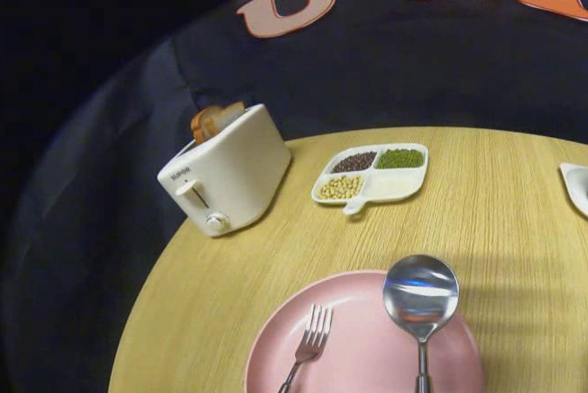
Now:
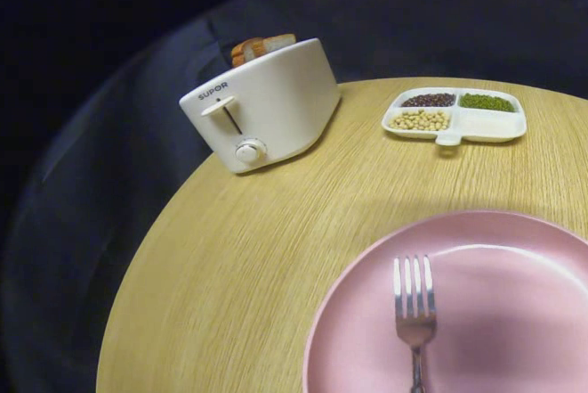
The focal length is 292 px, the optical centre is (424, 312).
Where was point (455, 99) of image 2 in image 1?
[374, 159]
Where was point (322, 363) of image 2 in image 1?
[257, 376]
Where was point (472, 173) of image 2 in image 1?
[371, 233]
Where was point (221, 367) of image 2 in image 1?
[203, 382]
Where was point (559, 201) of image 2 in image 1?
[435, 250]
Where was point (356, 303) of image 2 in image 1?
[278, 339]
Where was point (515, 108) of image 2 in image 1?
[422, 161]
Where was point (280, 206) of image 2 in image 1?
[240, 267]
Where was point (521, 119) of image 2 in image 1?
[422, 174]
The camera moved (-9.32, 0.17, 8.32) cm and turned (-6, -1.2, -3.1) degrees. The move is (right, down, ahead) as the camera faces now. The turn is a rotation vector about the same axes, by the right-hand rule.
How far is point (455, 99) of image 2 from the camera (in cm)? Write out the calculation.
Match in image 1: (374, 159)
Lens distortion: too large to triangulate
Estimated depth ≈ 27.8 cm
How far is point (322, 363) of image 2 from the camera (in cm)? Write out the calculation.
Match in image 1: (257, 376)
Lens distortion: too large to triangulate
Estimated depth ≈ 15.7 cm
